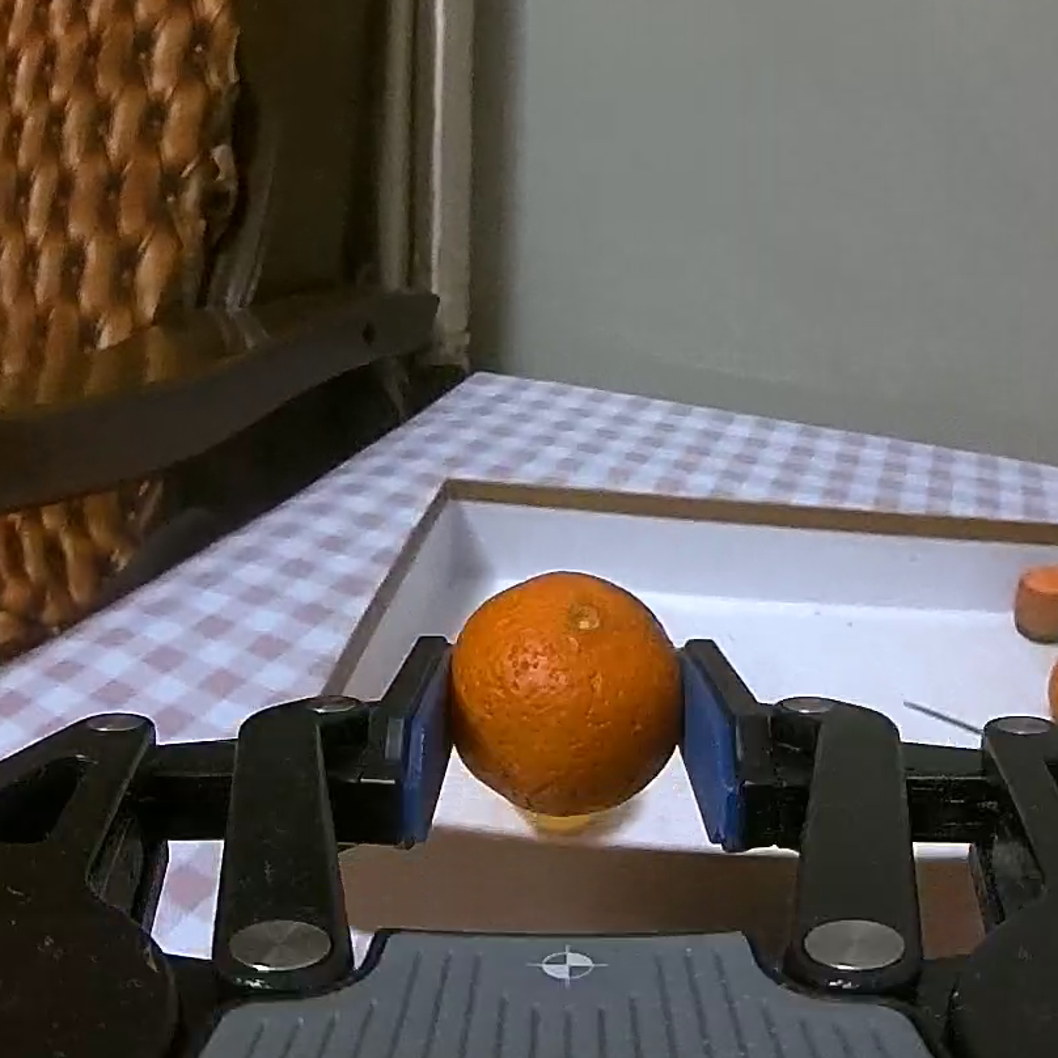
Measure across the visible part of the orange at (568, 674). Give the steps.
Real size ≈ 3.8 cm
Endpoints: (568, 571), (568, 826)
Size in pixels = 826 - 571 = 255 px
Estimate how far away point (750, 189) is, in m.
0.674
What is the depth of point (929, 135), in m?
0.612
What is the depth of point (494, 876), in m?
0.221
